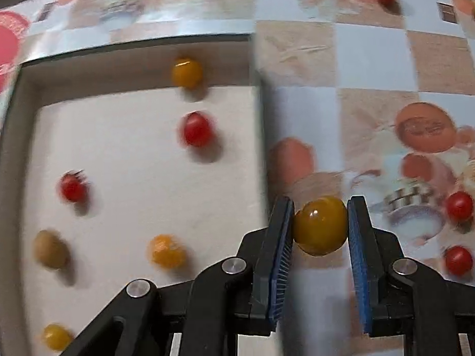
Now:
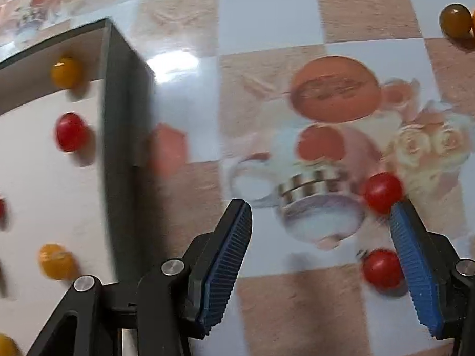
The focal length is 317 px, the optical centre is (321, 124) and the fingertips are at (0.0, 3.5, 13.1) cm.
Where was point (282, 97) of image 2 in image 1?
[389, 129]
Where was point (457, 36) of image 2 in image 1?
out of view
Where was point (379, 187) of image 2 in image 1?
[459, 201]
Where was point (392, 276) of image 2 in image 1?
[465, 267]
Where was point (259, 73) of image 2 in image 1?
[371, 107]
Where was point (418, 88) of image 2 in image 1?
out of view
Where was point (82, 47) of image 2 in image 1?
[209, 54]
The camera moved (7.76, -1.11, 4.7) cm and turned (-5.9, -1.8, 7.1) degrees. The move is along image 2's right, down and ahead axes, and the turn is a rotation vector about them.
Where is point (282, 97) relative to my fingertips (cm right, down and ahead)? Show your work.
Match in image 1: (389, 129)
Lens distortion: small
Without the rotation = (389, 129) rotated by (5.9, 1.8, -7.1) degrees = (398, 87)
Parallax in x = 398 - 282 = 116 px
Pixels from centre = 398 - 321 = 77 px
Depth = (focal length * move right - pixels from centre * move ahead) / parallax = (317 * 7.76 - 77 * 4.7) / 116 = (2459.92 - 361.9) / 116 = 2098.02 / 116 = 18.1 cm
Right of the camera = (x - centre x) * depth / focal length = (282 - 321) * 18.1 / 317 = -2.2 cm
Down from the camera = (y - centre y) * depth / focal length = (97 - 124) * 18.1 / 317 = -1.5 cm
From the fingertips = (right, down, depth) - fingertips = (-2.2, -1.5, 18.1) - (0.0, 3.5, 13.1) = (-2.2, -5.0, 5.0) cm
If I closed now, would that point be between the fingertips? no
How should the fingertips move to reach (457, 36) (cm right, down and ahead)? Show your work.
Match in image 1: out of view, so can't triangulate
Estimated depth ≈ 19.2 cm
Right of the camera ≈ 9.1 cm
Down from the camera ≈ -5.9 cm
From the fingertips = (right, down, depth) - fingertips = (9.1, -5.9, 19.2) - (0.0, 3.5, 13.1) = (9.1, -9.4, 6.1) cm
If I closed now, would that point be between the fingertips? no
